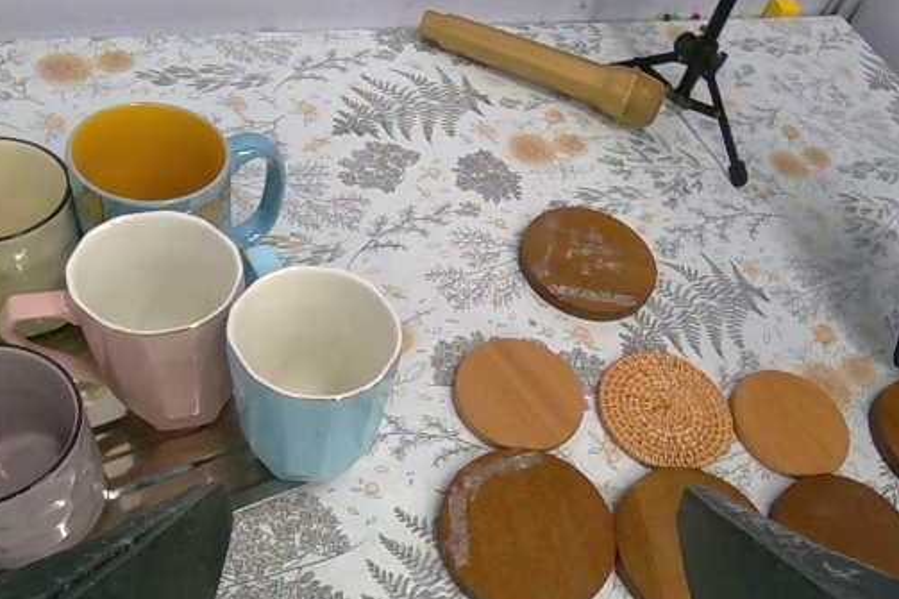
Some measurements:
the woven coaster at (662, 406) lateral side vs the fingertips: Right
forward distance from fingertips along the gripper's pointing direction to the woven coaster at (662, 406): 26.6 cm
